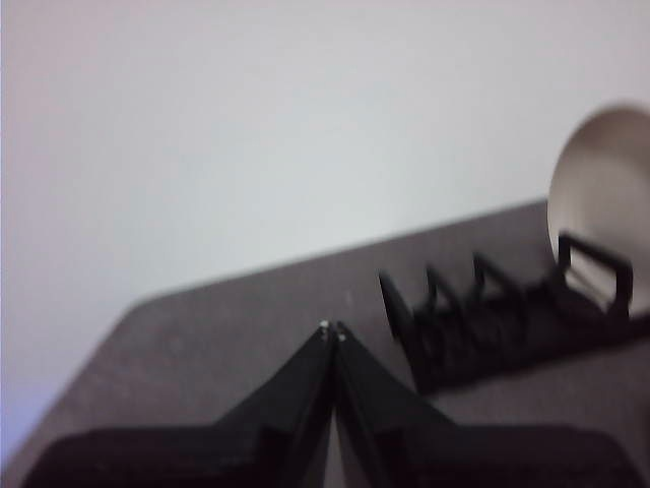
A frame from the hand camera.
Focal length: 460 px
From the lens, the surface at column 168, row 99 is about 73.6 cm away.
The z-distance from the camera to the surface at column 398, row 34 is 74.2 cm.
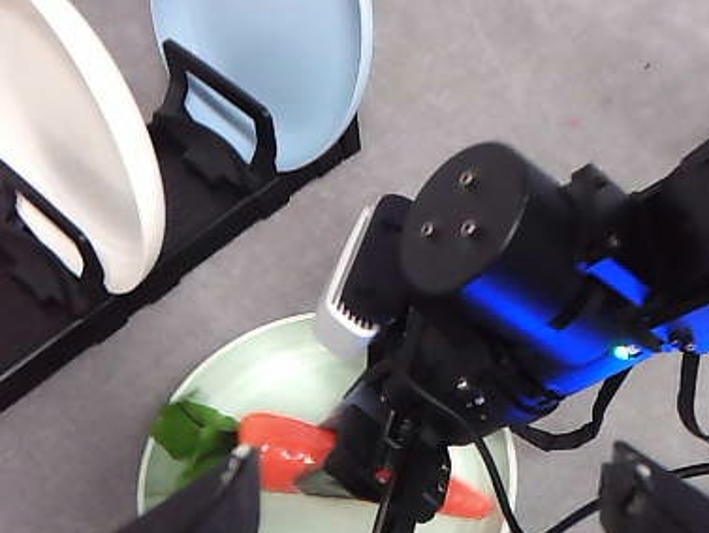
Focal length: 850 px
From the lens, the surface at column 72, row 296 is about 55.8 cm away.
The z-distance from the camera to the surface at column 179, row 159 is 64.1 cm.
